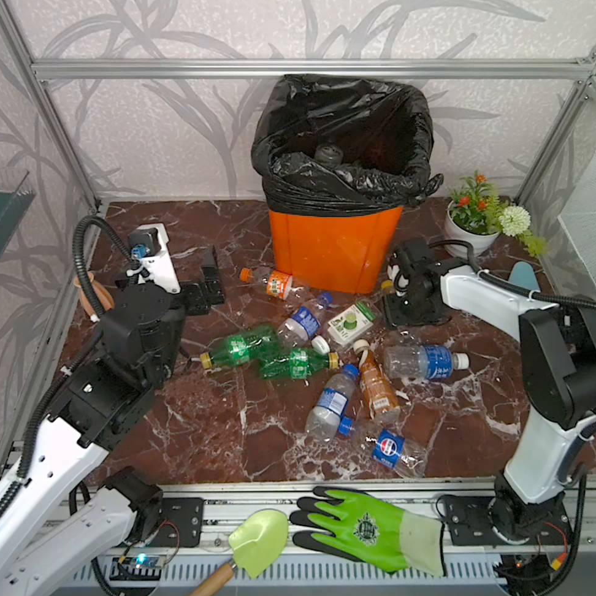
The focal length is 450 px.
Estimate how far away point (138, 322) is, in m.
0.464
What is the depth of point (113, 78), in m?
0.994
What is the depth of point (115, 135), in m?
1.108
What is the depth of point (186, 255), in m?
1.119
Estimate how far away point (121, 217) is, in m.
1.200
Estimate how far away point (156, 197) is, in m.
1.266
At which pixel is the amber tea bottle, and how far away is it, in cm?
(372, 376), 85.9 cm
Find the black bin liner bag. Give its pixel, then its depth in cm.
(333, 146), 103.8 cm
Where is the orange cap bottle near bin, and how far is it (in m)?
(281, 286), 0.992 m
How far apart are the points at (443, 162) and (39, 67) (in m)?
0.974
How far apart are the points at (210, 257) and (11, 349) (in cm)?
58.6
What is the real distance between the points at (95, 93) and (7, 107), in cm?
18.2
